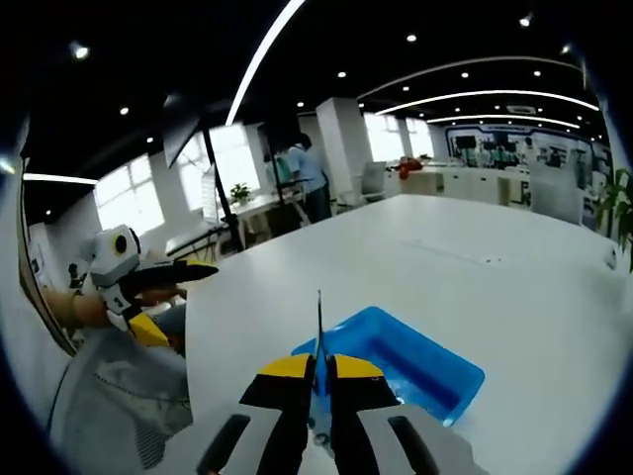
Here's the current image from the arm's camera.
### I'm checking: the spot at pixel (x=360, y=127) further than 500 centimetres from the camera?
no

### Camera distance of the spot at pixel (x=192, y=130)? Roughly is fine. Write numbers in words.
fifty-four centimetres

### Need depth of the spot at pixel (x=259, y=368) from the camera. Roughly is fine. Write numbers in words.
twenty-five centimetres

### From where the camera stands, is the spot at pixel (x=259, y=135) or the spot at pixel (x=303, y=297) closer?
the spot at pixel (x=303, y=297)

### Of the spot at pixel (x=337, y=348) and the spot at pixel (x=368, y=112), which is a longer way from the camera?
the spot at pixel (x=368, y=112)

